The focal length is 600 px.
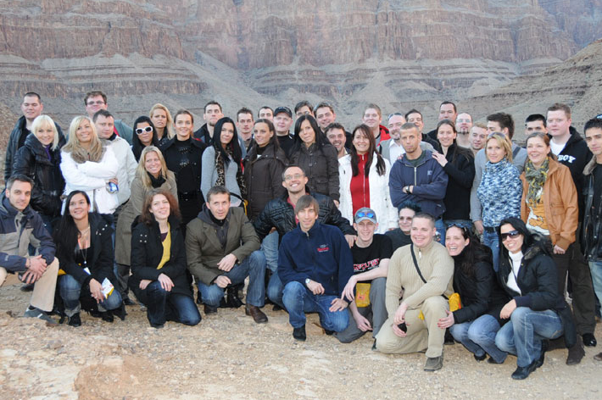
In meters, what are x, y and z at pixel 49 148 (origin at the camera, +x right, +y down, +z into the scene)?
(-3.17, -0.65, 7.75)

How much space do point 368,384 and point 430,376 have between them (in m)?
0.69

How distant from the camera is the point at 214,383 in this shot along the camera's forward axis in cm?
588

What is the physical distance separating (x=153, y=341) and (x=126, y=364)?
2.91 feet

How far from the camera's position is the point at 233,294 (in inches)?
318

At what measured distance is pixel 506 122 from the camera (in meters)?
7.91

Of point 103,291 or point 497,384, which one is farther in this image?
point 103,291

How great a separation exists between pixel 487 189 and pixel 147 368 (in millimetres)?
4259

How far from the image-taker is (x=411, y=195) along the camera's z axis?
24.9 ft

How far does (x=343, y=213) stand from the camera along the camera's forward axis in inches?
325

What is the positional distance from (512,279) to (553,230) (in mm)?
712

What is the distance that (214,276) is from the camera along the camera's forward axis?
7.63 meters

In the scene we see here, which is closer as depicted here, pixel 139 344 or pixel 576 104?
pixel 139 344

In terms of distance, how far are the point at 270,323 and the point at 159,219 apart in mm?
1871

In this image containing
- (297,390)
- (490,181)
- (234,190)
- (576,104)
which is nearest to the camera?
(297,390)

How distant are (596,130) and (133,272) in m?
5.47

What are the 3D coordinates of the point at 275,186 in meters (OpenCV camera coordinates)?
(-0.35, -0.19, 8.20)

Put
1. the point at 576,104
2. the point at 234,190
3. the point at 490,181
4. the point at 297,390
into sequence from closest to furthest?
the point at 297,390, the point at 490,181, the point at 234,190, the point at 576,104

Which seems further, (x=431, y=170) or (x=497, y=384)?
(x=431, y=170)

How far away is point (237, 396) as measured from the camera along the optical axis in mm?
5614

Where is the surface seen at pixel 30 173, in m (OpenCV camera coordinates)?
(-3.35, -0.33, 7.63)

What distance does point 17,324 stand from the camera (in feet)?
21.4

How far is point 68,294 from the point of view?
23.5ft
